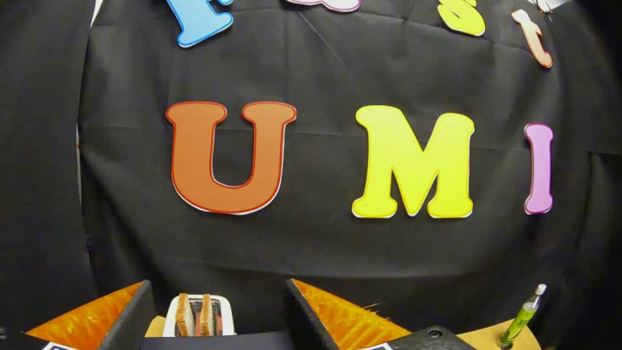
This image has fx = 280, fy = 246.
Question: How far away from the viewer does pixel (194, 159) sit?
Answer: Around 61.9 cm.

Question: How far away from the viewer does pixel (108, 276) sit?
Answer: Around 58.6 cm.

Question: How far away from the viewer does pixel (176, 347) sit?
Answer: Around 9.8 cm.

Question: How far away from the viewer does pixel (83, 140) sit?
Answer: Around 53.1 cm.

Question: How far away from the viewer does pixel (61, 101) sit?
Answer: Around 45.3 cm.

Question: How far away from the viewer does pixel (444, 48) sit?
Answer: Around 65.5 cm.

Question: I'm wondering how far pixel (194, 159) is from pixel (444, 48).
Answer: Around 78.9 cm.

